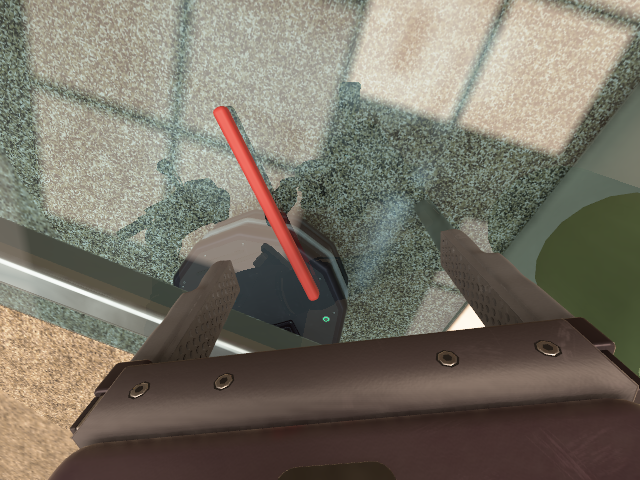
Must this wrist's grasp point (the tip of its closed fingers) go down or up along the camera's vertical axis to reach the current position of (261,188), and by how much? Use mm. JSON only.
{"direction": "up", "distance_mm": 44}

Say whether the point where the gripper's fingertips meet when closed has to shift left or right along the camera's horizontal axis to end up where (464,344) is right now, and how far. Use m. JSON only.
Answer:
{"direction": "right", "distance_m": 0.024}

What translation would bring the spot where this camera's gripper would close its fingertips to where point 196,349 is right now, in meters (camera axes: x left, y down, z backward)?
(0.056, 0.030, 0.047)

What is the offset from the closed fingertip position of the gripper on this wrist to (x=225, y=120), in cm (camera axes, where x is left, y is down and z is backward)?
(6.2, -8.0, -1.0)

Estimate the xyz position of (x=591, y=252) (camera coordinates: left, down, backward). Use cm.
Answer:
(-14.5, 0.7, -16.1)

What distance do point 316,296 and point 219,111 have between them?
134 mm

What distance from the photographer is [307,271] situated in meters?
0.213

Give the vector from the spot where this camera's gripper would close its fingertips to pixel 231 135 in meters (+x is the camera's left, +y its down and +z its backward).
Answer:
(0.060, -0.072, -0.013)

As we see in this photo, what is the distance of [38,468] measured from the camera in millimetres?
1847

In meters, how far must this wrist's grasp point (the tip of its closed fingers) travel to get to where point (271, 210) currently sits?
0.058

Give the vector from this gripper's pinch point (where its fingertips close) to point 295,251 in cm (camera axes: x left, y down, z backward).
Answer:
(2.5, -0.4, -4.1)

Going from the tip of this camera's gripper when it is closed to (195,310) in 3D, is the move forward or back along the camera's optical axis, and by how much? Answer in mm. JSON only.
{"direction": "back", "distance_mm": 40}

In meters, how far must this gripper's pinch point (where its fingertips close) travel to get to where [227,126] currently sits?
0.099

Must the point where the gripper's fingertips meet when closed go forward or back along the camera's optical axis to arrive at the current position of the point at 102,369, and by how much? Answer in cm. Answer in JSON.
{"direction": "forward", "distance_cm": 126.6}

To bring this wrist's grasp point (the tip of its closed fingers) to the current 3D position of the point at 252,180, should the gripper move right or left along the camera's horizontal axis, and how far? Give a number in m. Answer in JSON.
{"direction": "left", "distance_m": 0.050}

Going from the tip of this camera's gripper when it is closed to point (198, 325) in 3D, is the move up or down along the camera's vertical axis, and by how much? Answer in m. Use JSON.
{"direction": "down", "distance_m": 0.022}

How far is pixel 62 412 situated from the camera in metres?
1.594

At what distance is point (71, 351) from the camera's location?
1398mm
